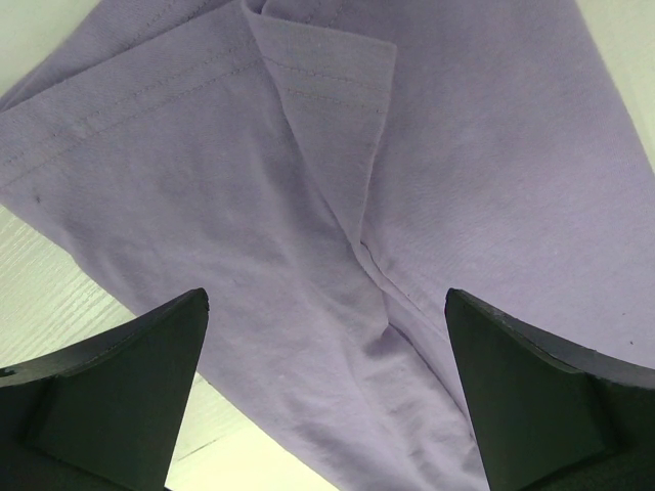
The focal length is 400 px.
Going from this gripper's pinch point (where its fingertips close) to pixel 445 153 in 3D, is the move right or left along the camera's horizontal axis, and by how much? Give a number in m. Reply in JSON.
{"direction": "right", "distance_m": 0.047}

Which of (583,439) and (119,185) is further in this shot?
(119,185)

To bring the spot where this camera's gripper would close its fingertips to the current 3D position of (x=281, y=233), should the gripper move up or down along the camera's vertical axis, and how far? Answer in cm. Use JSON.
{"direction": "up", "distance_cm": 2.5}

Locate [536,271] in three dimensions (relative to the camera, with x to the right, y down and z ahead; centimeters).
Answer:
(9.7, 0.9, 18.8)

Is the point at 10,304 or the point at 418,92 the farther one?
the point at 10,304

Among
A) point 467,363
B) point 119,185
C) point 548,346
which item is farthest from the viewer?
point 119,185

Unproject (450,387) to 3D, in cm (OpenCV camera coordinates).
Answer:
(6.7, 7.5, 22.3)

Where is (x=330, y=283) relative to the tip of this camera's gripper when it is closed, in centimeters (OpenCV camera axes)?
(0.2, -0.3, 3.2)

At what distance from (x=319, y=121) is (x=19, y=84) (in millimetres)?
101

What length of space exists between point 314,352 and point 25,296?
135mm

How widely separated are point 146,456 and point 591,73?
19.0cm

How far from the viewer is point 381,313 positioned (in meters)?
0.19

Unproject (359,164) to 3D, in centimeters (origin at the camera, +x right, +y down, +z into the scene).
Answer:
(1.1, -3.4, 15.4)

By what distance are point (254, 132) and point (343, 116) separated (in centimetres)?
3.3

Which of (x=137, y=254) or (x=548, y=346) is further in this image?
(x=137, y=254)

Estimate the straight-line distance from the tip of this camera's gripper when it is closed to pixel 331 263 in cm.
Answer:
3.0

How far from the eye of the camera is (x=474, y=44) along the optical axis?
138 mm

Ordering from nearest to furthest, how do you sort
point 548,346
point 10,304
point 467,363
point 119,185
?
point 548,346, point 467,363, point 119,185, point 10,304

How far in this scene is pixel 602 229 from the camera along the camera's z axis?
17.9cm

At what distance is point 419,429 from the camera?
235mm

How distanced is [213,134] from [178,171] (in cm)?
2.0

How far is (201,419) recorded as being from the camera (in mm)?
223

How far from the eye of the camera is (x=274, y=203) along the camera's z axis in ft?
0.53

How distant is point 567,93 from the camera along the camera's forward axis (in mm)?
149

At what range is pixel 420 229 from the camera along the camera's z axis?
0.566 feet

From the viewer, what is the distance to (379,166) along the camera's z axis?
15.7 centimetres

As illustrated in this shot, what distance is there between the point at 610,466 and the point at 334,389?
0.16 meters
